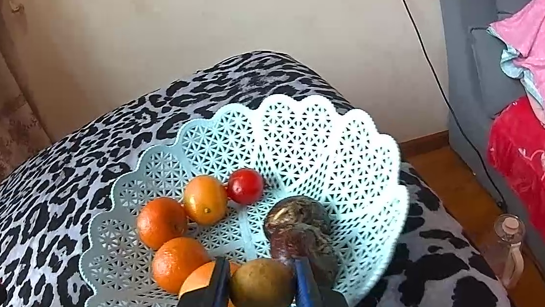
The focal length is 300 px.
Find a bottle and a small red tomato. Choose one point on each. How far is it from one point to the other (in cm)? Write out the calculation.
Bottle: pixel (500, 249), depth ≈ 63.9 cm
Small red tomato: pixel (244, 185), depth ≈ 23.0 cm
Difference in the image plane ≈ 71.7 cm
Depth difference = 63.9 - 23.0 = 40.9 cm
Total distance = √(difference in the image plane² + depth difference²) = √(71.7² + 40.9²) = 82.5 cm
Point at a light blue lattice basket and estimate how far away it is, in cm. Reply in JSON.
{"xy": [323, 154], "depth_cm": 22.5}
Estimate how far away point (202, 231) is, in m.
0.235
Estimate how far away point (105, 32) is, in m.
0.875
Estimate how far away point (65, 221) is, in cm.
32.1
